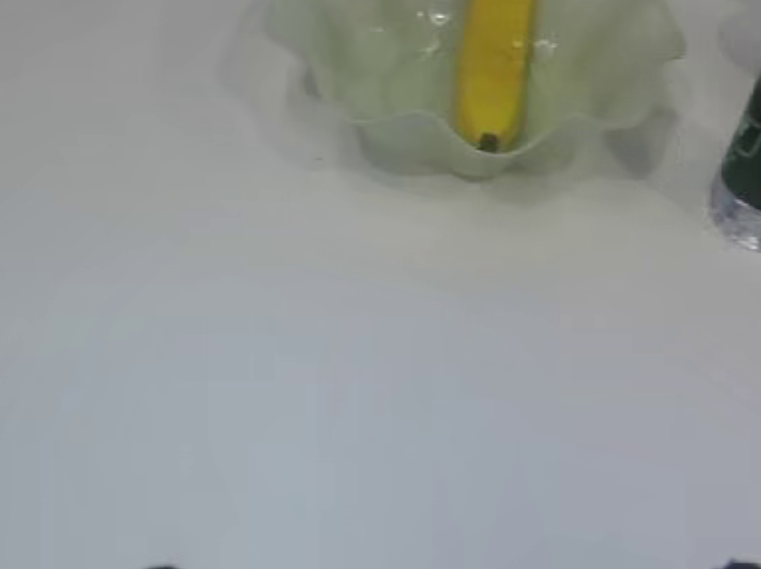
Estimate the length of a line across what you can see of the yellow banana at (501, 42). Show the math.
Real size: about 3.8 cm
Opposite edges: (463, 39), (530, 46)
Size in the image = sqrt((530 - 463)^2 + (46 - 39)^2) = 67 px
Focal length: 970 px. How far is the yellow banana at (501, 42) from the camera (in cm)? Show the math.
Distance from the camera = focal length * real size / size in the image = 970 * 3.8 / 67 = 55.0 cm
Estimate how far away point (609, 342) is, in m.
0.452
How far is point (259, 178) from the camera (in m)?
0.497
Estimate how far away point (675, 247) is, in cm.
49.6
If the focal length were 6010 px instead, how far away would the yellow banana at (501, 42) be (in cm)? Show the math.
Distance from the camera = focal length * real size / size in the image = 6010 * 3.8 / 67 = 340.9 cm
